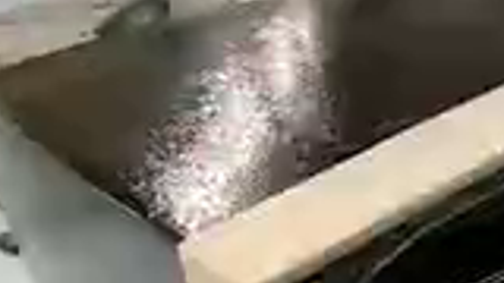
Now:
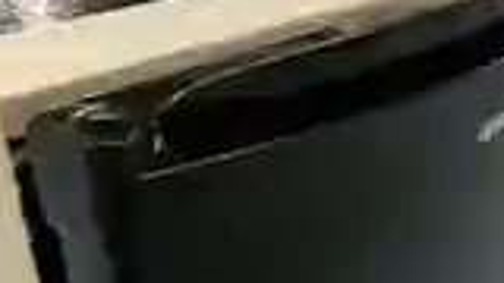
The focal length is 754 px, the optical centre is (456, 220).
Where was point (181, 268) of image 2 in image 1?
out of view
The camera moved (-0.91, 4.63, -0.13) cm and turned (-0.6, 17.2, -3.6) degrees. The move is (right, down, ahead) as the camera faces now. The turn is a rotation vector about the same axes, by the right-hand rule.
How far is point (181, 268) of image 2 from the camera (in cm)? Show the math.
Same point in image 1: out of view, so can't triangulate
Depth: about 24.2 cm
